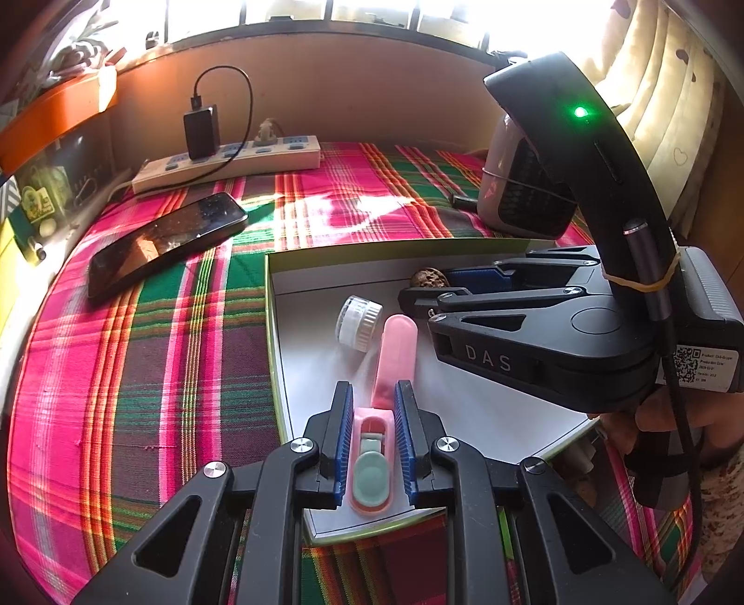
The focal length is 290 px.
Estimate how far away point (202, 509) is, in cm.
4.8
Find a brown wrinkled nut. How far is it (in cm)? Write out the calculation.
Location: (427, 278)
Edges: (411, 277), (445, 277)
Apparent size = 445 - 411 = 34 px
Real size ≈ 2.2 cm
Distance = focal length · real size / apparent size = 290 · 2.2 / 34 = 18.8 cm
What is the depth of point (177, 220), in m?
0.207
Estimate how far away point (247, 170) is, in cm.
28.8
